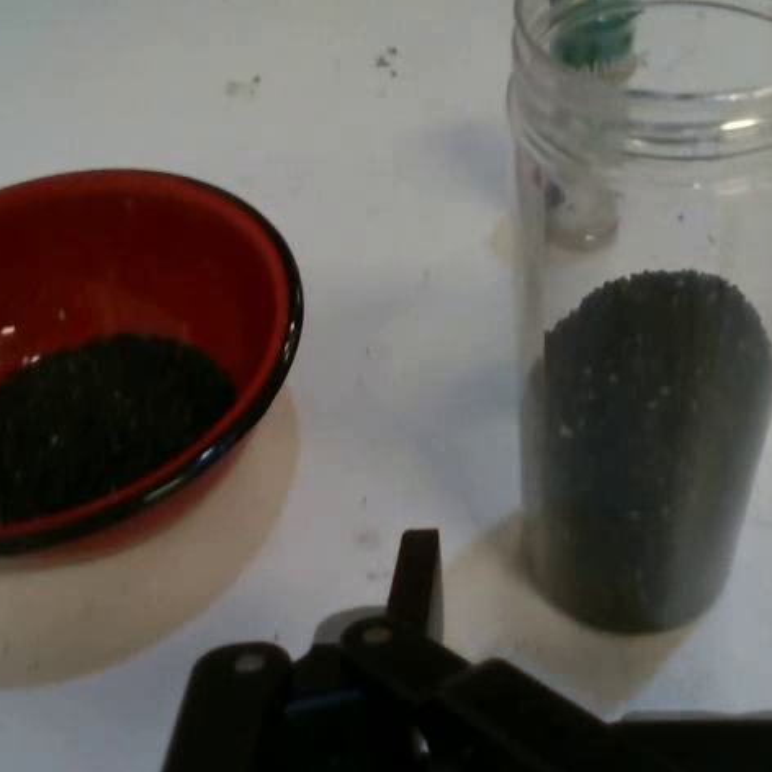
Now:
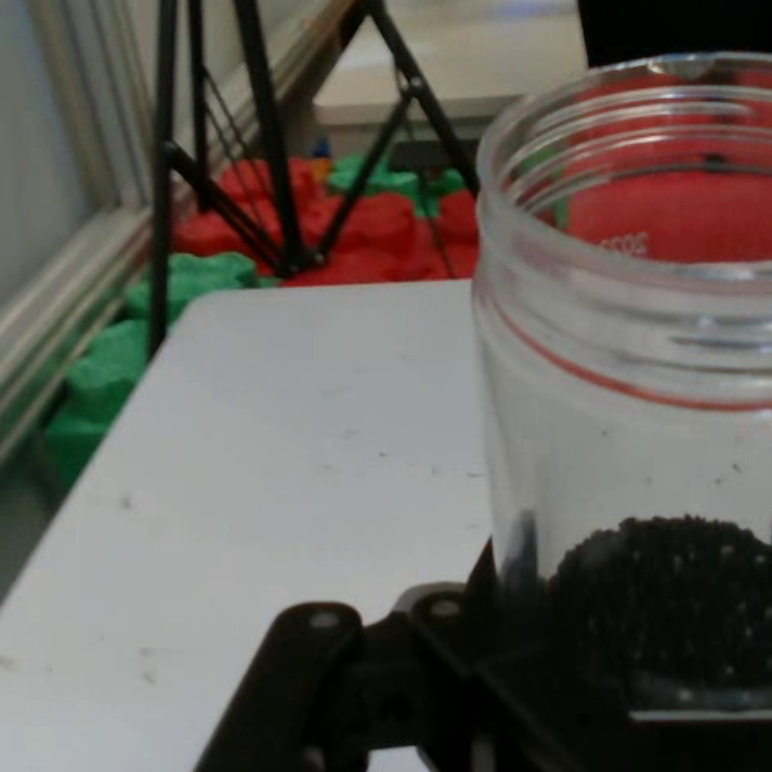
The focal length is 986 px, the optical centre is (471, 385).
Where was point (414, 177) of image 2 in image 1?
out of view
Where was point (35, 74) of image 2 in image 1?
out of view
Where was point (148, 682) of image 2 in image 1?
out of view
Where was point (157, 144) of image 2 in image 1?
out of view
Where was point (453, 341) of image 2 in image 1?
out of view
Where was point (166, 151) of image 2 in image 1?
out of view
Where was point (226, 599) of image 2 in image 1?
out of view
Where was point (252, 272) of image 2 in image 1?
out of view
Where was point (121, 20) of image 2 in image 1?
out of view
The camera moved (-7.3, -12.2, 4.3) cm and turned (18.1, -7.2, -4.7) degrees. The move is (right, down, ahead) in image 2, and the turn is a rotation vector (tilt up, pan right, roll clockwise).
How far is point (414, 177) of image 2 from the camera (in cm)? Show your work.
In image 1: out of view, so can't triangulate
Depth by eye ≈ 121.2 cm
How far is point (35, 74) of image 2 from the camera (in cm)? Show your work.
In image 1: out of view, so can't triangulate
Depth by eye ≈ 99.2 cm
